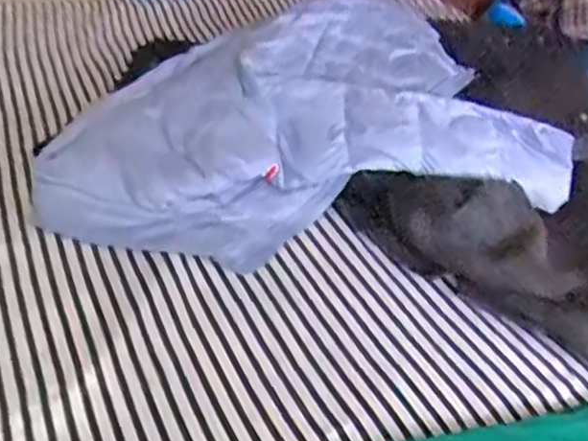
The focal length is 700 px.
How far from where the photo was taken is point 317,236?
3.035ft

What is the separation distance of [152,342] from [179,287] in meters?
0.088

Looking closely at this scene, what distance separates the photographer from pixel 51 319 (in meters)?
0.780

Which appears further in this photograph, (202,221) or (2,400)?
(202,221)

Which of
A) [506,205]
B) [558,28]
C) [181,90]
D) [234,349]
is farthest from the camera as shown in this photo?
[558,28]

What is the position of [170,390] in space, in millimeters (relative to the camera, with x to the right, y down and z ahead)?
(-126, 173, 714)

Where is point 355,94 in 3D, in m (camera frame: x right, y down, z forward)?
(0.086, -0.176, 0.985)

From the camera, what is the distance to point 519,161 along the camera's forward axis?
90.5 centimetres

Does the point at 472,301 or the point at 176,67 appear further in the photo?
the point at 176,67

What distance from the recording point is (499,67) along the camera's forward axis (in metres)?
2.341

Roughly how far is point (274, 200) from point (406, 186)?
0.579 feet

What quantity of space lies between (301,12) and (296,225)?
1.331ft

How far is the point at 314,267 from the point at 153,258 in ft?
0.650

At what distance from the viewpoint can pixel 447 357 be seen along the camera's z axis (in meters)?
0.769

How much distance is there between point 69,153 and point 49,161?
0.093 feet

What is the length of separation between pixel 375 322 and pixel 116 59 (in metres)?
0.743

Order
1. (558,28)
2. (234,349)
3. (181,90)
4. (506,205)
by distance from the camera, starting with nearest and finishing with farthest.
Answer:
(234,349) → (506,205) → (181,90) → (558,28)

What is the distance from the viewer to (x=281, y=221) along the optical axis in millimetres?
935

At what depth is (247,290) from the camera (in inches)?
32.93

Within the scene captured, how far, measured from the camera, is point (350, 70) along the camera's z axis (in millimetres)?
1087

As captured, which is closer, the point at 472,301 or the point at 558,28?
the point at 472,301

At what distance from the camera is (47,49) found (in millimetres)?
1279

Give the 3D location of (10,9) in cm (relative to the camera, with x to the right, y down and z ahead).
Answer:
(-56.8, -42.3, 140.0)
